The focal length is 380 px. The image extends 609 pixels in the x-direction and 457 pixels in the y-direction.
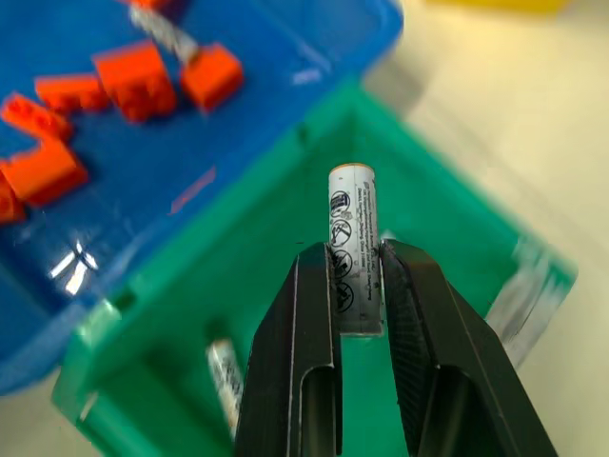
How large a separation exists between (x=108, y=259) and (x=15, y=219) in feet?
0.162

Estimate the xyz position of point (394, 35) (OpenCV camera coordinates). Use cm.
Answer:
(4.8, -9.9, 19.1)

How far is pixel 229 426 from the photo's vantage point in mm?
174

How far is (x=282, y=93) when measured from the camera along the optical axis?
0.228m

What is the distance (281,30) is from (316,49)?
2.5cm

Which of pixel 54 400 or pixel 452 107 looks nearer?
pixel 54 400

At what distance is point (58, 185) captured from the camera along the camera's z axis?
0.190 metres

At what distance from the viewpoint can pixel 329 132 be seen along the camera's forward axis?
0.504ft

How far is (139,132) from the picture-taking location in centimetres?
20.9

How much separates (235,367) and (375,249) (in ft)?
0.378

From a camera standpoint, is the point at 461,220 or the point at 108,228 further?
the point at 108,228

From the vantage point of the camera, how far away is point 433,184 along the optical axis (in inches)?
5.84

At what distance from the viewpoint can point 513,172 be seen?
244 millimetres

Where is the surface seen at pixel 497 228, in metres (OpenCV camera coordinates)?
(0.076, 0.000, 0.145)

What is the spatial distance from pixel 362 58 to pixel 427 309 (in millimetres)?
153

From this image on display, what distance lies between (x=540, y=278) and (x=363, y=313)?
9.9 cm

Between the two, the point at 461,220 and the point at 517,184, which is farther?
the point at 517,184

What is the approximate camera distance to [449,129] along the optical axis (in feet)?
0.807

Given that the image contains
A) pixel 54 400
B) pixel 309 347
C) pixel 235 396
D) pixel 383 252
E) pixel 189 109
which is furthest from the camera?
pixel 189 109

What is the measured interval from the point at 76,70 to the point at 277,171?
0.154 metres

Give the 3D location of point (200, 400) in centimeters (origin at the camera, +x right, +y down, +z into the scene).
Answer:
(-4.8, 8.3, 17.9)

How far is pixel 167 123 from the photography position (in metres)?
0.213

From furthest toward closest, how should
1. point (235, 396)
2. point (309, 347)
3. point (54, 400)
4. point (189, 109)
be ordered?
1. point (189, 109)
2. point (235, 396)
3. point (54, 400)
4. point (309, 347)
